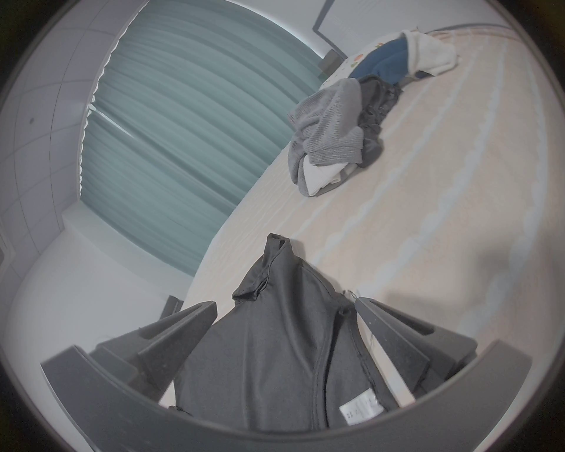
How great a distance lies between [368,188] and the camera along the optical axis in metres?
0.184

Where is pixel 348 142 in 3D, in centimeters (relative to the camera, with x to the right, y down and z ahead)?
(9.2, -11.6, 18.4)

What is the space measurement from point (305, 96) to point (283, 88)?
210 millimetres

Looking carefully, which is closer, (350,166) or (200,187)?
(350,166)

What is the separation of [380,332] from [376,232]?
0.108 metres

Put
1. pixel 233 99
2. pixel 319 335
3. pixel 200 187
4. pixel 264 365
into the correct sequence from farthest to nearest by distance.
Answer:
pixel 200 187
pixel 233 99
pixel 264 365
pixel 319 335

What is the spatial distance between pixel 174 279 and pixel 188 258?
1.511 feet

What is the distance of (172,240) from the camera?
1.891 meters

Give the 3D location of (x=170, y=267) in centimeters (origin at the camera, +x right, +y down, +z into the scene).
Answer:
(-185.2, 67.4, 214.1)

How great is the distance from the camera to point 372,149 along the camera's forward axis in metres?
0.189

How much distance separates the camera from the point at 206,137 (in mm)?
1243

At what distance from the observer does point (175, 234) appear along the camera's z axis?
1.843 m

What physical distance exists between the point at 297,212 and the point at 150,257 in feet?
9.067

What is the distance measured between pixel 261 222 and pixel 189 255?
7.031 feet

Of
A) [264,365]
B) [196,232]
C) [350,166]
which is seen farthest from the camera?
[196,232]

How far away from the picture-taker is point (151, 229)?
1.744 meters

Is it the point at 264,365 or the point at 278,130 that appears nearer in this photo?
the point at 264,365

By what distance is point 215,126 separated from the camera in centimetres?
120.0

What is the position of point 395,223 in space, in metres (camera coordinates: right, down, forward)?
(0.112, -0.003, 0.130)

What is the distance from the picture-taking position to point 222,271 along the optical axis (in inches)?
21.98

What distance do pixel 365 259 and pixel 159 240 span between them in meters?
2.542

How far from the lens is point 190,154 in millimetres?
1314
